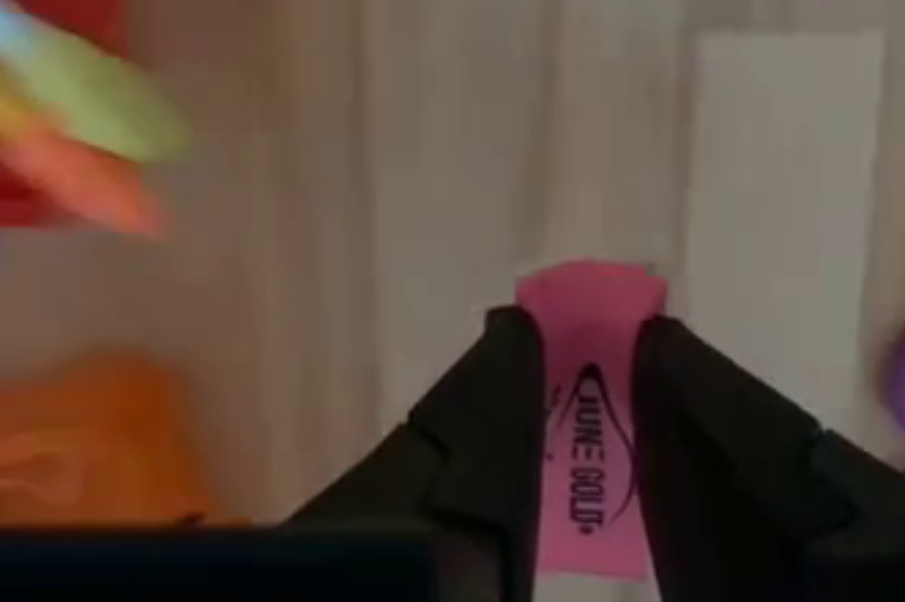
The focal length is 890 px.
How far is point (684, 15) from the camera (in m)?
0.18
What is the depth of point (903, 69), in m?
0.19
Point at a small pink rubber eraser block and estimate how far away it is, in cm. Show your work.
Location: (586, 411)
Opposite edges: (576, 573), (592, 262)
Size in the image = √((592 - 576)² + (573 - 262)²) = 311 px
True size ≈ 3.6 cm
Distance = focal length × true size / size in the image = 890 × 3.6 / 311 = 10.3 cm
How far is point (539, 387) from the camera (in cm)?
8.3
